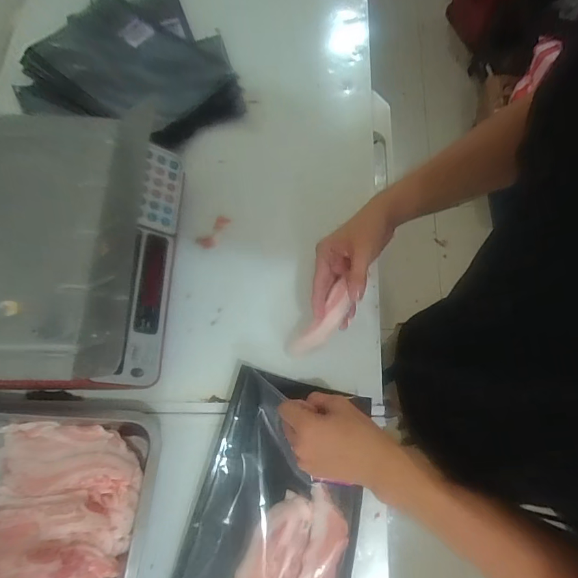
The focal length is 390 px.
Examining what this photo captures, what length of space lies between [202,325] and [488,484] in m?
0.403

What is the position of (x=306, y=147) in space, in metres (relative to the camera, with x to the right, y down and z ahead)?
(0.034, -0.245, 0.706)

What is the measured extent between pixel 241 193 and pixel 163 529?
48.5 centimetres

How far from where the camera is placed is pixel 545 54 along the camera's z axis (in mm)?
1325

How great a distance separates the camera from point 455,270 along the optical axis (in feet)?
5.375

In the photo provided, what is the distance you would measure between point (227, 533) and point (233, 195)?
47.7cm

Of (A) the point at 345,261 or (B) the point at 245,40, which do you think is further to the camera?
(B) the point at 245,40

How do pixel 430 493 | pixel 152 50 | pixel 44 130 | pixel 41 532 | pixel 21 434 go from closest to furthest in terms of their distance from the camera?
pixel 430 493 → pixel 41 532 → pixel 21 434 → pixel 44 130 → pixel 152 50

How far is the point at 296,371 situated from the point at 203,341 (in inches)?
5.35

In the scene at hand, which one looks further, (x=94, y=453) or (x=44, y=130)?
(x=44, y=130)

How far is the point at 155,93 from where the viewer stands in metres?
0.726

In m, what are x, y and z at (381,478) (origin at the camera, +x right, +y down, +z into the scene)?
(0.096, 0.196, 0.377)

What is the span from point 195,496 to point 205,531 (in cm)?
4.2

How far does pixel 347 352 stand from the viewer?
536 millimetres

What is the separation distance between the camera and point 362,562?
0.436 metres

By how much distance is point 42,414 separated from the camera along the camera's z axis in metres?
0.474

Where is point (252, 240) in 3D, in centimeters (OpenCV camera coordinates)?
(-5.4, -7.2, 61.7)

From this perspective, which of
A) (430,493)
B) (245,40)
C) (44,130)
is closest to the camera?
(430,493)

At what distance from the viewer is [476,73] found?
190.0 centimetres

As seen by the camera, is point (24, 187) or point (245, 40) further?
point (245, 40)

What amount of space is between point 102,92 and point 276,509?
720 millimetres

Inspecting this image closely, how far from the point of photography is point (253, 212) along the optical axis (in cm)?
62.4

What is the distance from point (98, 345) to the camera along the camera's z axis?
457 mm
